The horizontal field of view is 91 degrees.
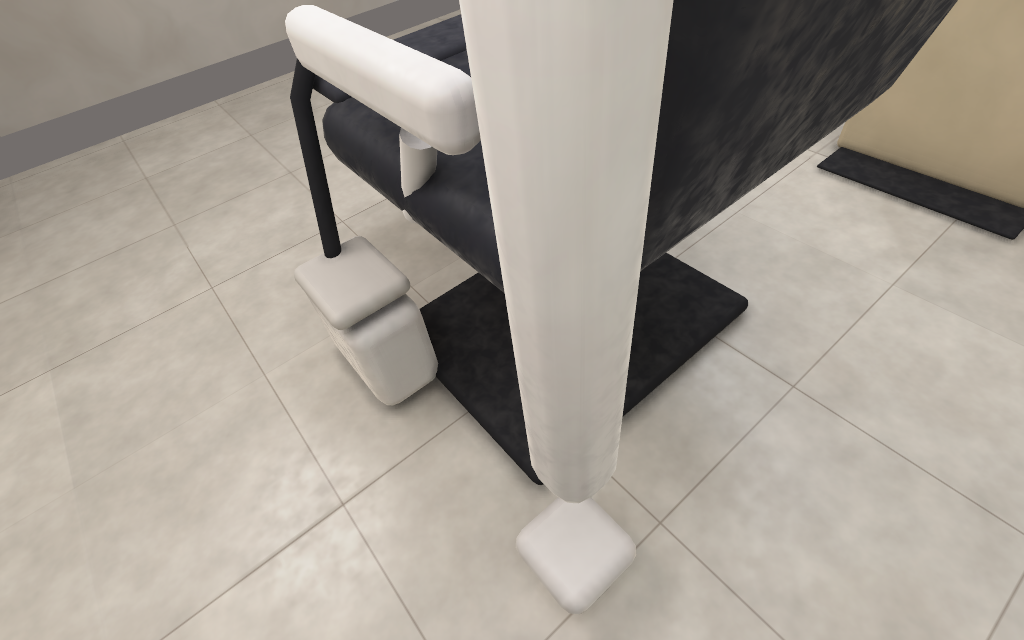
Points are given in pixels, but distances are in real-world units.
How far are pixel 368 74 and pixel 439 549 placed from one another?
42.82 inches

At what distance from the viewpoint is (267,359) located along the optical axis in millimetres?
1770

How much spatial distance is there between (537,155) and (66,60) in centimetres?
444.6

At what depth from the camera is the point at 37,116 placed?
11.001 feet

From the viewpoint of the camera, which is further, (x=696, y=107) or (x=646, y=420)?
(x=646, y=420)

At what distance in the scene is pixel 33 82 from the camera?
128.19 inches

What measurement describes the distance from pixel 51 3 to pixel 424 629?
13.924ft

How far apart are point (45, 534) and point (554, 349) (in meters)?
1.72

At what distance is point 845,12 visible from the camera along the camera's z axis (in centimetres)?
56.3

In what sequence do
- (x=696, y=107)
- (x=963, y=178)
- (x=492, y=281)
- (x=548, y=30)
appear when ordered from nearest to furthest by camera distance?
(x=548, y=30) → (x=696, y=107) → (x=492, y=281) → (x=963, y=178)

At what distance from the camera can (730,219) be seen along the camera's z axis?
202.5cm

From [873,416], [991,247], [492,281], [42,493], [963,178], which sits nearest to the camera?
[492,281]

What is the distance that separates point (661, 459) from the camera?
54.46 inches

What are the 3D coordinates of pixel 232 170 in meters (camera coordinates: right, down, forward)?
(-1.494, -0.799, 2.694)

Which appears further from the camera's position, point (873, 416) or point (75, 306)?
point (75, 306)

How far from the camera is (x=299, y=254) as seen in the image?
215.1cm

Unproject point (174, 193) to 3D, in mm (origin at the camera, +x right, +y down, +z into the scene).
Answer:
(-1737, -651, 2594)

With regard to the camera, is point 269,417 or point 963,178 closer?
point 269,417

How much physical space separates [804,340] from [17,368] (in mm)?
2771

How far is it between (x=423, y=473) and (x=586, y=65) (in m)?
1.30

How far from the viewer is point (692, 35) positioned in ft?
1.42

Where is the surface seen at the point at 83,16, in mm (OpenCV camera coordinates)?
(-2755, -1952, 3240)

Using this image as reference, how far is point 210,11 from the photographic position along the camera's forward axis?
363.6cm
